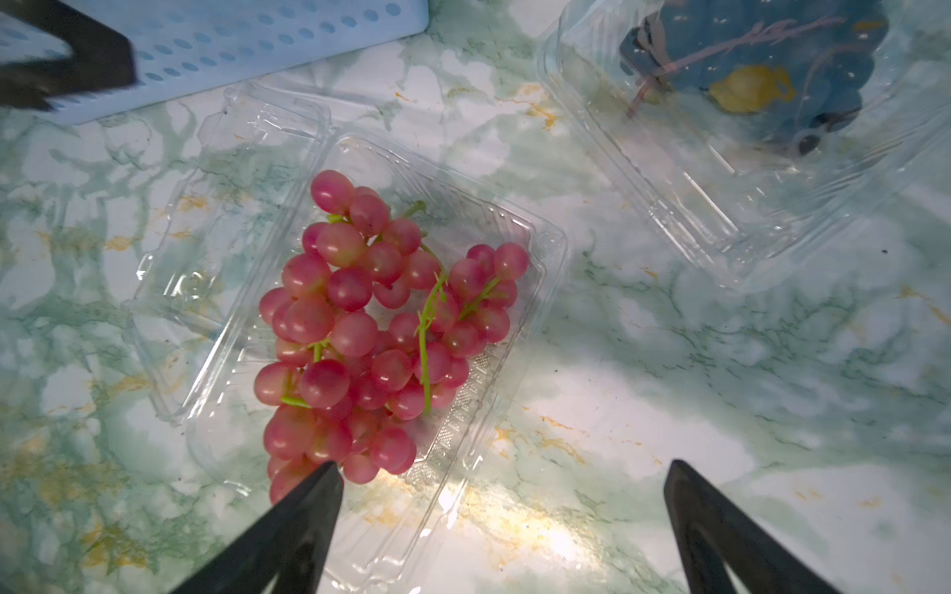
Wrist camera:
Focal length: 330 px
(1) Is the container at pixel (758, 114) still farther away than 30cm along the line the tool tip is pointing? True or false?
Solution: False
(2) How far in front of the tool tip does the pale blue perforated basket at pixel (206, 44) sit along the gripper's axis, ignoring sideways offset, in centimeters?
Solution: 19.6cm
(3) Find the left/right offset of the pale blue perforated basket relative to the tips of the gripper. In centimeters, please.
Solution: Left 19.0cm
(4) does the tool need to go right to center on the container at pixel (758, 114)
True or false?
Solution: True
(5) Give the vertical distance between the gripper's pointing direction and the pale blue perforated basket in the hand-mounted camera view. In centimeters, please.
Solution: Up 12.6cm
